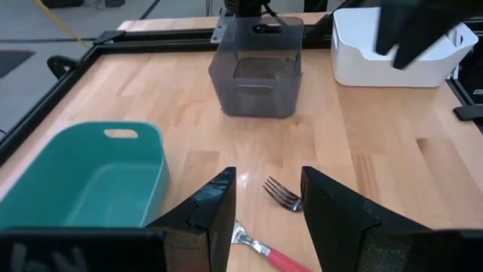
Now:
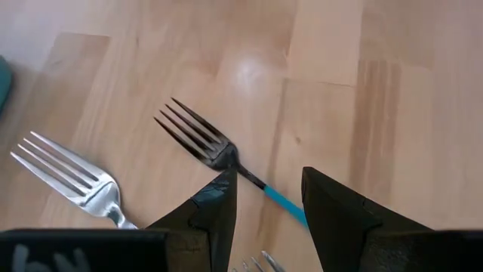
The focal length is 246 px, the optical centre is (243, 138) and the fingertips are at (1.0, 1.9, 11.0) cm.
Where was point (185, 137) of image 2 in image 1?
[276, 199]
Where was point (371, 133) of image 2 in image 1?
[367, 187]
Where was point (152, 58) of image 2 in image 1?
[245, 160]
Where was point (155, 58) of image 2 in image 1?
[247, 160]
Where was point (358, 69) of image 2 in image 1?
[351, 157]
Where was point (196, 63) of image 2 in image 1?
[270, 162]
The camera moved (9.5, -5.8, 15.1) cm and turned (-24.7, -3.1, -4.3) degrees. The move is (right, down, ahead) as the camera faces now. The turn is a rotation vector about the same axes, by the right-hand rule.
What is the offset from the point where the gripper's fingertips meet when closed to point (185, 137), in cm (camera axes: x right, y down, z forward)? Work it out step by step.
In image 1: (276, 199)
Lens distortion: small
With the camera's turn undone = (276, 199) rotated by (24.7, 3.1, 4.3) degrees = (289, 94)
Parallax in x = 289 - 185 = 104 px
Pixels from centre = 289 - 243 = 46 px
Depth = (focal length · move right - pixels from centre · move ahead) / parallax = (246 · 9.5 - 46 · 15.1) / 104 = (2337 - 694.6) / 104 = 1642.4 / 104 = 15.8 cm
Right of the camera = (x - centre x) · depth / focal length = (185 - 243) · 15.8 / 246 = -3.7 cm
Down from the camera = (y - centre y) · depth / focal length = (137 - 138) · 15.8 / 246 = -0.1 cm
From the fingertips = (right, down, depth) - fingertips = (-3.7, -0.1, 15.8) - (1.0, 1.9, 11.0) = (-4.7, -2.0, 4.8) cm
Would closing now pinch that exact spot? no
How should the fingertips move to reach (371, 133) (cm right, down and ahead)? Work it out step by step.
In image 1: (367, 187)
Lens distortion: small
With the camera's turn undone = (367, 187) rotated by (24.7, 3.1, 4.3) degrees = (384, 89)
Parallax in y = 89 - 133 = -44 px
Pixels from centre = 89 - 138 = -49 px
Depth = (focal length · move down - pixels from centre · move ahead) / parallax = (246 · (-5.8) - (-49) · 15.1) / (-44) = (-1426.8 - (-739.9)) / (-44) = -686.9 / (-44) = 15.6 cm
Right of the camera = (x - centre x) · depth / focal length = (371 - 243) · 15.6 / 246 = 8.1 cm
Down from the camera = (y - centre y) · depth / focal length = (133 - 138) · 15.6 / 246 = -0.3 cm
From the fingertips = (right, down, depth) - fingertips = (8.1, -0.3, 15.6) - (1.0, 1.9, 11.0) = (7.1, -2.2, 4.6) cm
Would closing now pinch that exact spot? no
